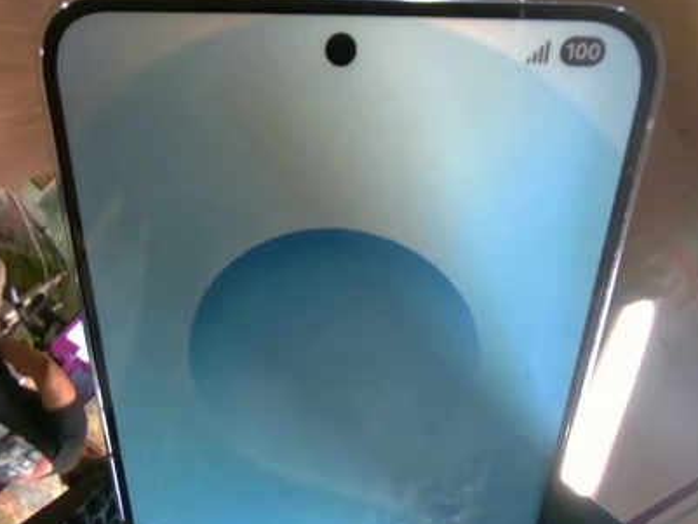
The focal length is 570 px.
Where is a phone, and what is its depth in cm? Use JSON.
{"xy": [352, 161], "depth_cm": 7.0}
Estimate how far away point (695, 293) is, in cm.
255.1
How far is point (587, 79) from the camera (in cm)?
6.6
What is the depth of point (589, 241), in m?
0.074
